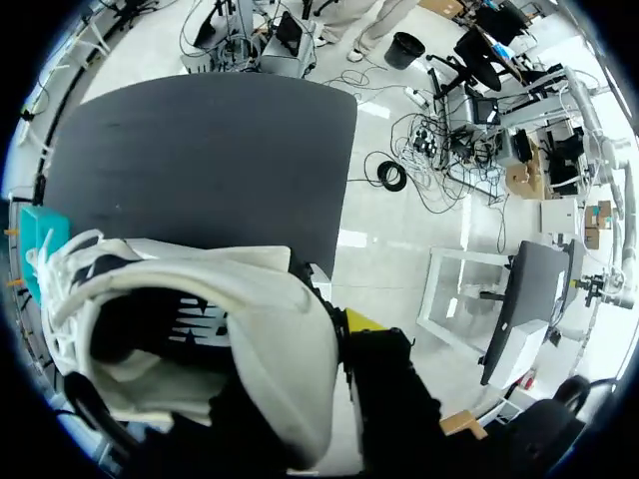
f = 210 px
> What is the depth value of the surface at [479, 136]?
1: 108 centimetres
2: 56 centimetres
1
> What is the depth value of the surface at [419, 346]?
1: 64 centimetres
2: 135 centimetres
2
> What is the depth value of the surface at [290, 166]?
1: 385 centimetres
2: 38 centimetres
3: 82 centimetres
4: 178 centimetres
2
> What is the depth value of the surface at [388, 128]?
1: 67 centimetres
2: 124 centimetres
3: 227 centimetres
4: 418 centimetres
2
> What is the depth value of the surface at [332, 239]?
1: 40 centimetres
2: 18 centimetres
1
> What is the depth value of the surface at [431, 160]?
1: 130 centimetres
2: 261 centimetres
1
